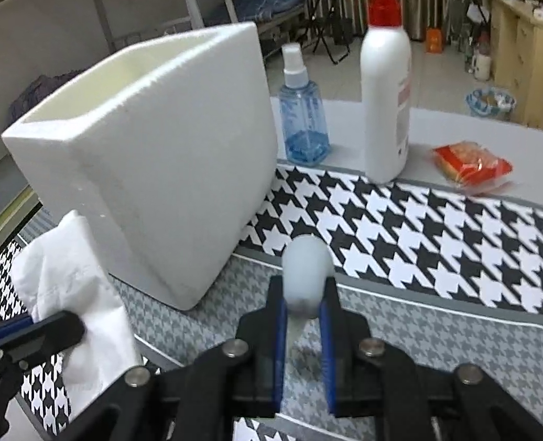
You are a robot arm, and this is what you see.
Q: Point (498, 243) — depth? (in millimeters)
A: 218 mm
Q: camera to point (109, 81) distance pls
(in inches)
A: 10.8 in
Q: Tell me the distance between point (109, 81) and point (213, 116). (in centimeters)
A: 15.7 cm
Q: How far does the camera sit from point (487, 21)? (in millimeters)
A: 1862 mm
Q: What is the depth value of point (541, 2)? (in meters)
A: 1.308 m
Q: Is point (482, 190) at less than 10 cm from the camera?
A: No
